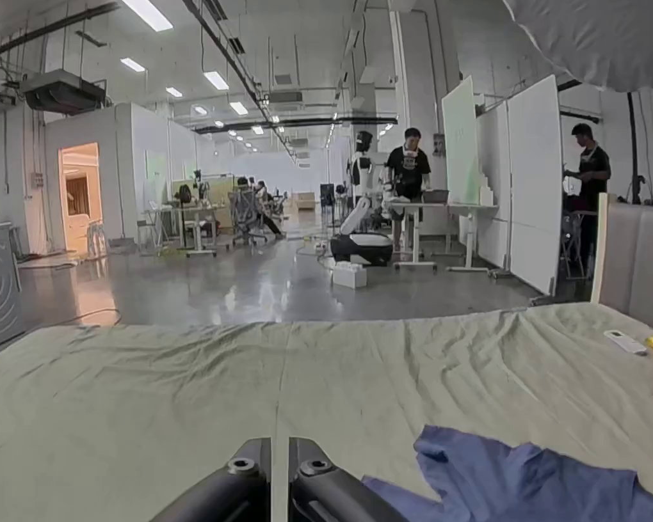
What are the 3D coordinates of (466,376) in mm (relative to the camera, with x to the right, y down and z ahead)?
(292, 231, 695)

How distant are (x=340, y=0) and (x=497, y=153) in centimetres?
455.4

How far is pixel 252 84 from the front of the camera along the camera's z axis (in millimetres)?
7437

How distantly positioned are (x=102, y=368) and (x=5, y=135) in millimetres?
7780

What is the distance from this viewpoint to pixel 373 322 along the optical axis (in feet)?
3.371

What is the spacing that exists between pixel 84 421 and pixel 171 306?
2.647m

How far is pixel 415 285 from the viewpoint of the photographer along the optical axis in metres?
3.383

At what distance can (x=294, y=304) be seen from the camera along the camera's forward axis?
291.4 centimetres

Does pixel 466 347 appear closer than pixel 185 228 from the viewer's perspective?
Yes

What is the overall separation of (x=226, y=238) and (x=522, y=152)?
5086 millimetres

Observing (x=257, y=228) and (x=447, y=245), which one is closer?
(x=447, y=245)

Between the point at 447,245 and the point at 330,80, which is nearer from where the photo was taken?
the point at 447,245

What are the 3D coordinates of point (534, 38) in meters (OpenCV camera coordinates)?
(0.786, -0.814, 1.054)

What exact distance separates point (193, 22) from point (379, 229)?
512.0 cm

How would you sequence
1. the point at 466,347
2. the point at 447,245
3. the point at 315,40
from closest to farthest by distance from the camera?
the point at 466,347 → the point at 447,245 → the point at 315,40

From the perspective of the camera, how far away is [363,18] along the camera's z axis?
601.1cm

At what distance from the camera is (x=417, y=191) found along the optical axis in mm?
4298

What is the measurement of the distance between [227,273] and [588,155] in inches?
176.87

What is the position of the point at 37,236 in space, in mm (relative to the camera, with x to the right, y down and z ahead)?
(-5686, -586, 5698)

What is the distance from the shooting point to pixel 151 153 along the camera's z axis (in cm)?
678.1

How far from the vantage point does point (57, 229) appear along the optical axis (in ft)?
19.941

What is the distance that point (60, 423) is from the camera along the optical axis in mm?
486

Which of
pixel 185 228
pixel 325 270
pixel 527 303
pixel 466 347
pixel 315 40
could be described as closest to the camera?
pixel 466 347
